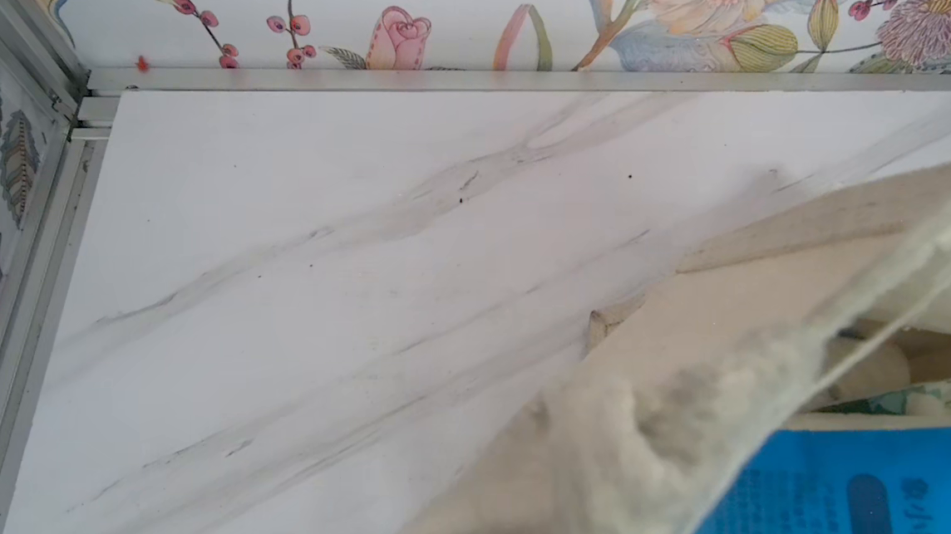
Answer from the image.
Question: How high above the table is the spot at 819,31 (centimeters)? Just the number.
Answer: 2.3

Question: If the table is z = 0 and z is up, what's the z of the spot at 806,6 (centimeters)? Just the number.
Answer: 4.3

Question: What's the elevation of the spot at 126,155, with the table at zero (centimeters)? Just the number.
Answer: 0.0

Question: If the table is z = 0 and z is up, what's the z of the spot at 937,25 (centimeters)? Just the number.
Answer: 3.1

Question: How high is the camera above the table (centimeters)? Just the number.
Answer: 34.4

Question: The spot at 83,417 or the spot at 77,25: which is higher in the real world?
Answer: spot at 77,25

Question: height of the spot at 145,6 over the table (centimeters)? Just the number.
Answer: 3.7

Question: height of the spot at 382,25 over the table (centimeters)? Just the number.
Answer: 2.4

